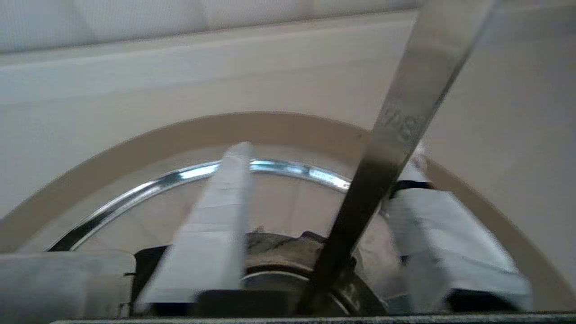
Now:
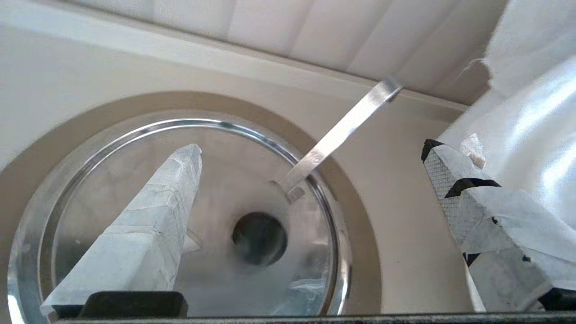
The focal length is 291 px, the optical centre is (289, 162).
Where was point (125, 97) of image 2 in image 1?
[70, 168]
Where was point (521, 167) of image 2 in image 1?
out of view
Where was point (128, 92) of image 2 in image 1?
[77, 157]
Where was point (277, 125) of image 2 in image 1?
[316, 136]
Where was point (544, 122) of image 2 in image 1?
out of view
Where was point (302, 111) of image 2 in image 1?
[354, 99]
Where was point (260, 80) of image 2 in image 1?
[275, 72]
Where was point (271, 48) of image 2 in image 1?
[279, 17]
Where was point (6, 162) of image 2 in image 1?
out of view
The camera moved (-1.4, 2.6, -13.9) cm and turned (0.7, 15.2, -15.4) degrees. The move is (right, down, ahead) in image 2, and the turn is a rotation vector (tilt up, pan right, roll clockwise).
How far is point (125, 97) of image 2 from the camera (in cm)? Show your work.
In image 1: (70, 168)
Lens distortion: small
With the camera's turn undone = (70, 168) rotated by (-0.7, -15.2, 15.4) degrees = (-76, 86)
Disparity in x = -76 - 125 = -201 px
Pixels from centre = -76 - 289 = -365 px
Depth = (focal length · move right - pixels from centre · move ahead) / disparity = (291 · (-1.4) - (-365) · (-13.9)) / (-201) = (-407.4 - 5073.5) / (-201) = -5480.9 / (-201) = 27.3 cm
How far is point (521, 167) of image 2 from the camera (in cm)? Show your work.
In image 1: out of view, so can't triangulate
Estimated depth ≈ 21.9 cm
